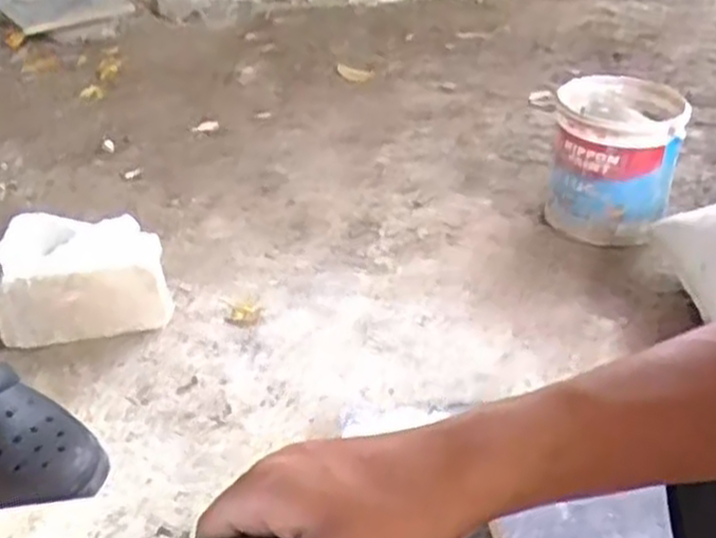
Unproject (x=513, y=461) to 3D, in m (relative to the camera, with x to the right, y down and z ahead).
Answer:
(0.059, 0.073, 0.316)

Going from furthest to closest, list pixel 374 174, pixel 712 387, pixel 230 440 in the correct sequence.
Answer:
pixel 374 174
pixel 230 440
pixel 712 387

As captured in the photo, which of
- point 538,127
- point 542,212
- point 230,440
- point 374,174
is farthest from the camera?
point 538,127

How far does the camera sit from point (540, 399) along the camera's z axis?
1.075 ft

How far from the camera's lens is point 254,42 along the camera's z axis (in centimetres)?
170.4

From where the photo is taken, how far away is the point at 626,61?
1663 mm

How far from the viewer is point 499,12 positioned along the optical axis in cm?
176.0

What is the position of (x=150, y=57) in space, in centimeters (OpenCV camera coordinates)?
(-41.5, -42.4, 171.4)

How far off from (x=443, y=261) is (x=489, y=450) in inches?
33.20

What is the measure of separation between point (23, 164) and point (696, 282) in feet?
3.449

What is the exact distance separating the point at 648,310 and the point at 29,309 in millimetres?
745

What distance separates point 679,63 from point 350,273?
98.0 centimetres

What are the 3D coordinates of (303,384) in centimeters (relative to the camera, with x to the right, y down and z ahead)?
(-6.2, 13.1, 95.7)

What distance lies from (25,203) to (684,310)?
3.106 ft

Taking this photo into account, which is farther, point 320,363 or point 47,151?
point 47,151

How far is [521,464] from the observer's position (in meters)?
0.315

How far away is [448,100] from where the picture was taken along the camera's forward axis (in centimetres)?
158.2

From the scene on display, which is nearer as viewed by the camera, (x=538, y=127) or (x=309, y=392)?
(x=309, y=392)

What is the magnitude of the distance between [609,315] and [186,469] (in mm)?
534

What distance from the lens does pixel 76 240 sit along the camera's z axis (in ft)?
3.408

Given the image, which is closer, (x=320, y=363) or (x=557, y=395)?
(x=557, y=395)

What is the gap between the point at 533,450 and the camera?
0.316 m

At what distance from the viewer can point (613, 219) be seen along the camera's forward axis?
1128 mm
